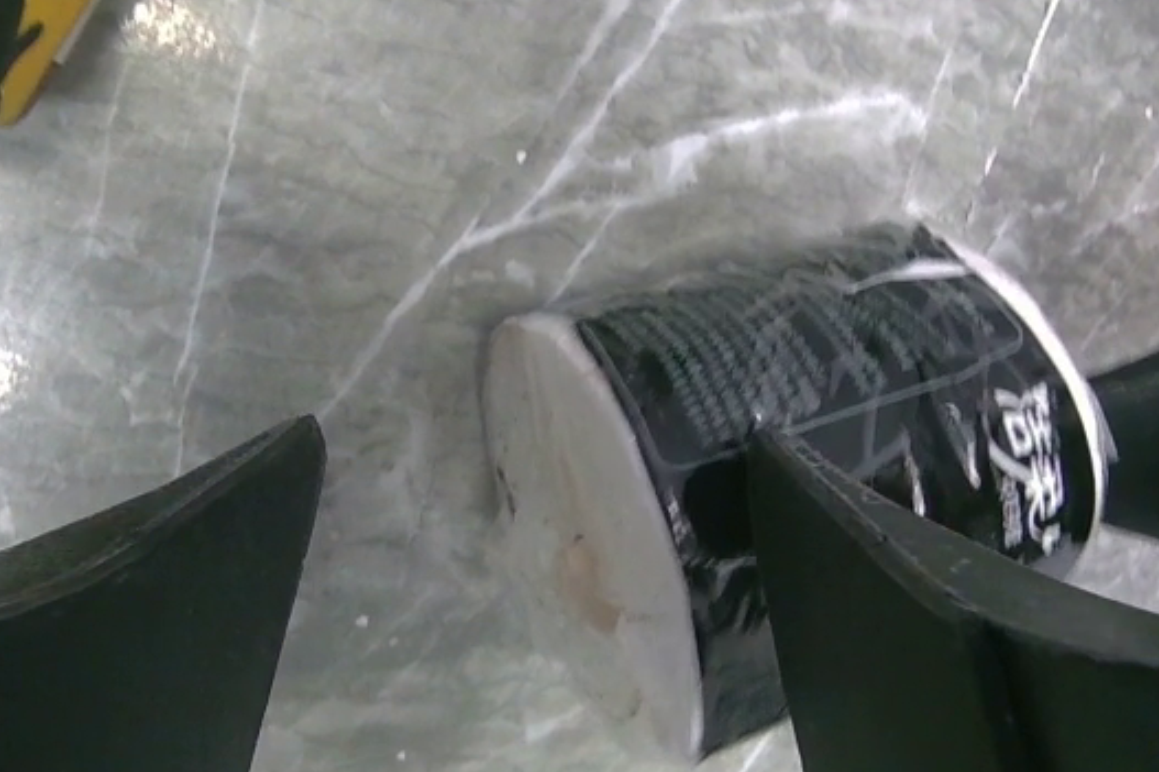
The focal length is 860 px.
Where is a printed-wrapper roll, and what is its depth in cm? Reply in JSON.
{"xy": [891, 348], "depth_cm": 17.1}
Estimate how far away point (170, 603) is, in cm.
9.5
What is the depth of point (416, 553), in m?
0.23
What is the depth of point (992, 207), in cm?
29.0
